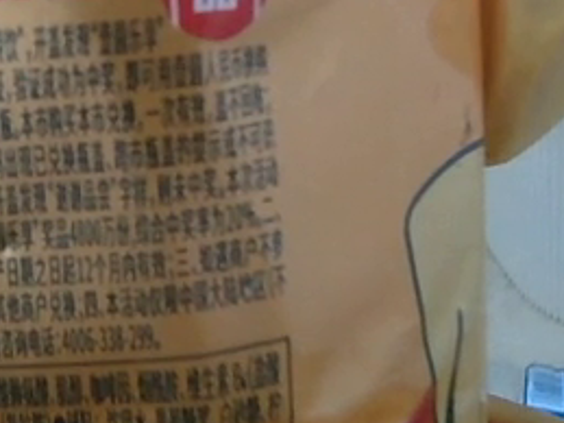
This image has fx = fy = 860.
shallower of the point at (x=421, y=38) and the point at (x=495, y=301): point at (x=421, y=38)
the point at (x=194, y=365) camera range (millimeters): 57
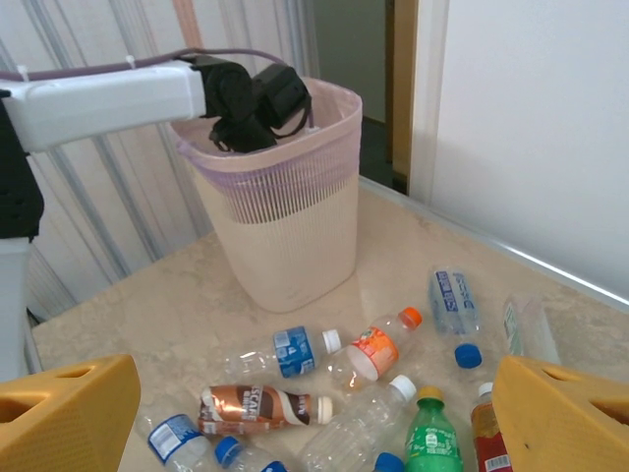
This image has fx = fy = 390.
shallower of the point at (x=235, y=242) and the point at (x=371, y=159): point at (x=235, y=242)
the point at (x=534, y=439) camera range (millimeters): 78
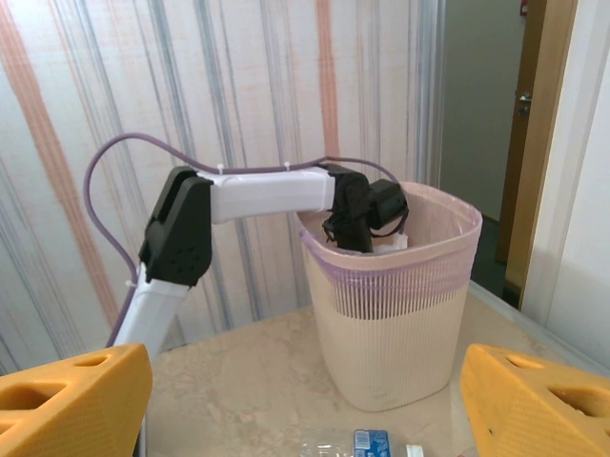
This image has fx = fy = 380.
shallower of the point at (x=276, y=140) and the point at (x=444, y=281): point at (x=444, y=281)
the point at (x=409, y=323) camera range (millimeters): 515
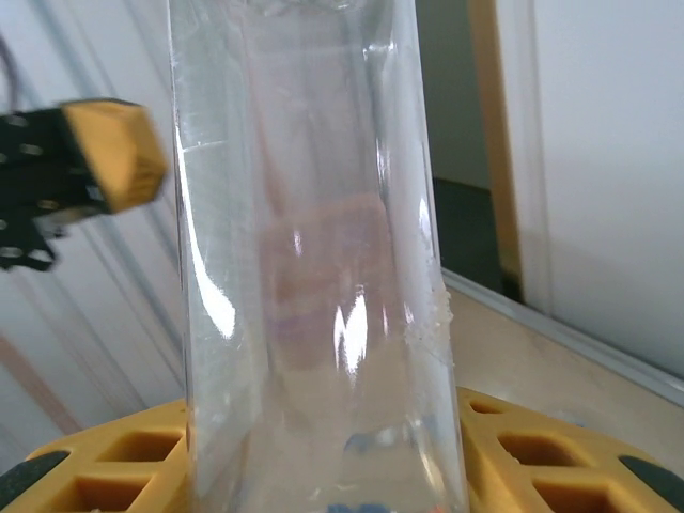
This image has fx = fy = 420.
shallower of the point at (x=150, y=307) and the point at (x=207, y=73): point at (x=207, y=73)
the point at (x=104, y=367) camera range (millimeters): 753
